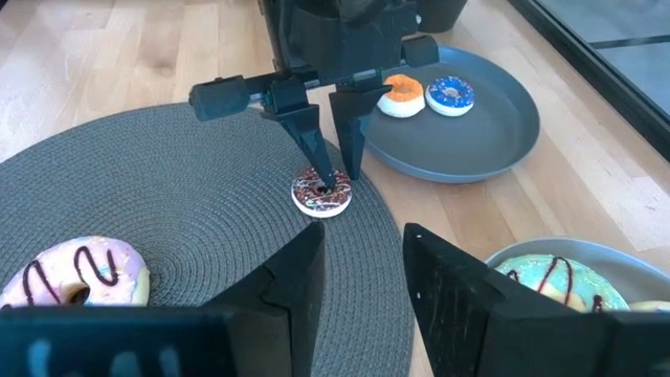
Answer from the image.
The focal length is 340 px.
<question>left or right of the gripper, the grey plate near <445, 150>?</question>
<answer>right</answer>
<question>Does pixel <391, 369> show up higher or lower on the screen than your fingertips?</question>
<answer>Lower.</answer>
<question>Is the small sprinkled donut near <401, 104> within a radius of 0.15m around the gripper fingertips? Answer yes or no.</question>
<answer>No.</answer>
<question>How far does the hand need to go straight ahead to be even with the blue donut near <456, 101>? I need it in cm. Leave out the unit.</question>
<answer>25</answer>
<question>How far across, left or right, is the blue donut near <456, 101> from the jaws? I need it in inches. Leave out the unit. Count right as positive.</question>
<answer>+4</answer>
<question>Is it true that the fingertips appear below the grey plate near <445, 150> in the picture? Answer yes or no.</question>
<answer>Yes.</answer>
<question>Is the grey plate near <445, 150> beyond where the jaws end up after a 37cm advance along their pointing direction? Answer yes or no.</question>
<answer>No.</answer>
